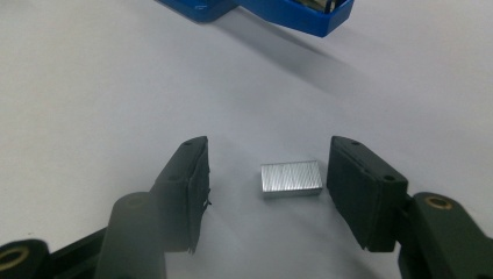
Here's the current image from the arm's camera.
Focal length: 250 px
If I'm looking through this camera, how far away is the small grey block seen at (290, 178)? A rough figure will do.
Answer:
10 centimetres.
